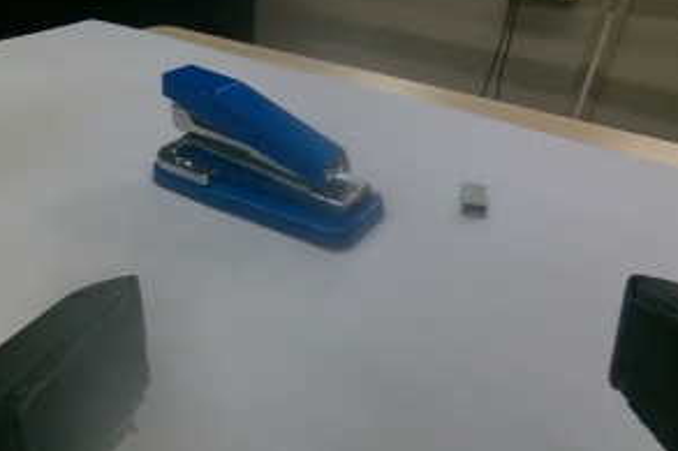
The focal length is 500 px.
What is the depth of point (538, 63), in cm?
132.4
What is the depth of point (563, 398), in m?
0.182
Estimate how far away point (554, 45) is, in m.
1.288
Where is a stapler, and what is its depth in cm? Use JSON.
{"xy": [248, 163], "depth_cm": 26.9}
